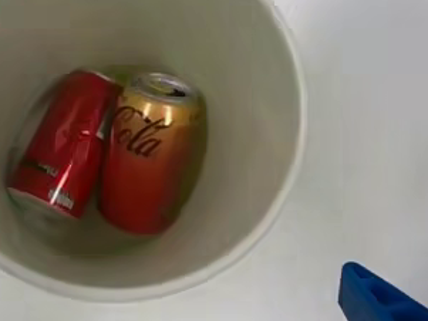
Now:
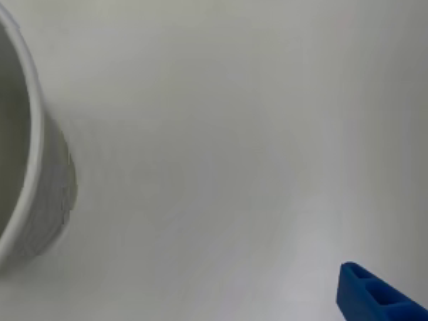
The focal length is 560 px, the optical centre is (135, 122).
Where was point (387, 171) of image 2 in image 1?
out of view
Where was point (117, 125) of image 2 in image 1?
out of view
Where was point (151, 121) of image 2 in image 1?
out of view
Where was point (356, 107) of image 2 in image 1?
out of view
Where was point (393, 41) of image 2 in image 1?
out of view
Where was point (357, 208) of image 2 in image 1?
out of view
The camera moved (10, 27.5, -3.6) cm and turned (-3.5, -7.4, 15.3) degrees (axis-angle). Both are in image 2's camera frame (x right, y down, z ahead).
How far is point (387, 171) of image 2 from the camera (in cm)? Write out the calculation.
In image 1: out of view, so can't triangulate
Estimated depth ≈ 46.7 cm
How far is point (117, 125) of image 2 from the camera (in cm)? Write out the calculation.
In image 1: out of view, so can't triangulate
Estimated depth ≈ 49.1 cm
